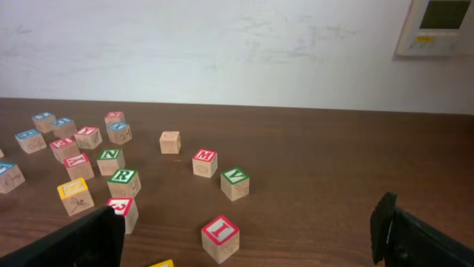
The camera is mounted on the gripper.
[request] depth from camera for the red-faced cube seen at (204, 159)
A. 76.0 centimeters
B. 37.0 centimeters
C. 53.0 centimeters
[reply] B.
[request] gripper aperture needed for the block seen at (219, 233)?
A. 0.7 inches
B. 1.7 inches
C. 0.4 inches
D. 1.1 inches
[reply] B.
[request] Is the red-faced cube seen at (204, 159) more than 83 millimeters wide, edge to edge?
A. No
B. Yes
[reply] A.
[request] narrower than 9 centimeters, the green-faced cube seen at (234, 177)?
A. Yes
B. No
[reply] A.
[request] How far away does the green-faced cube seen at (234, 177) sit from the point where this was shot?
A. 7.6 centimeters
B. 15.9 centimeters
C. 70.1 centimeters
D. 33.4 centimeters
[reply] D.
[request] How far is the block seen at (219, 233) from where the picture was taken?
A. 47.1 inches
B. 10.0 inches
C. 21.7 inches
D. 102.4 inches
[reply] B.
